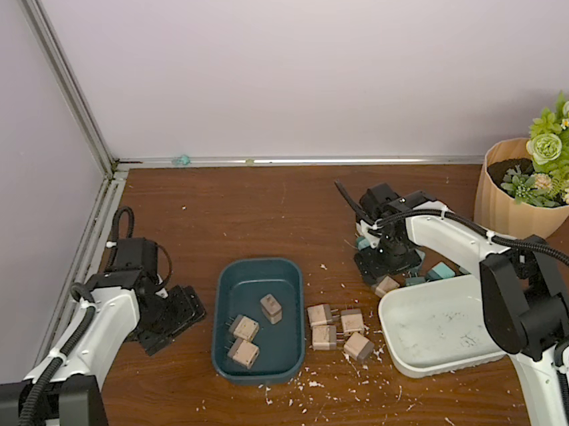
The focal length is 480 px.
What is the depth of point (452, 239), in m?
0.675
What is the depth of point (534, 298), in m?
0.605
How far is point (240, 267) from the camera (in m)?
0.965
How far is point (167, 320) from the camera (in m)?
0.769
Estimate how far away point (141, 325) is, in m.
0.635
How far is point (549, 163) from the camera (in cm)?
88.0
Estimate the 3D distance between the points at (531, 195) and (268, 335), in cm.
57.5
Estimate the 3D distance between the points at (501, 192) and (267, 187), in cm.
54.3
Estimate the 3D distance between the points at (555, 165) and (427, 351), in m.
0.417
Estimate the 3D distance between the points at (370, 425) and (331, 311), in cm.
21.4
